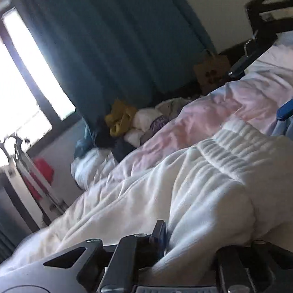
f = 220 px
Judging from the image, how far is pixel [226, 99] from pixel [241, 281]? Give it in millimeters.
Roughly 628 millimeters.
For my depth test, please say which of pixel [241, 281] and pixel [90, 118] is the farther object.
That would be pixel [90, 118].
Camera-to-pixel [113, 284] range? Give it in millimeters.
58 millimeters or so.
From where this photo was taken, how far away is pixel [92, 98]? Give it in millimeters.
The depth is 1479 millimeters.
Say the depth of pixel [210, 259]. Give it in millimeters.
Depth: 80 millimeters.
Can you estimate how far pixel [2, 235] is from pixel [210, 259]? Give it in millimeters.
roughly 1806 millimeters
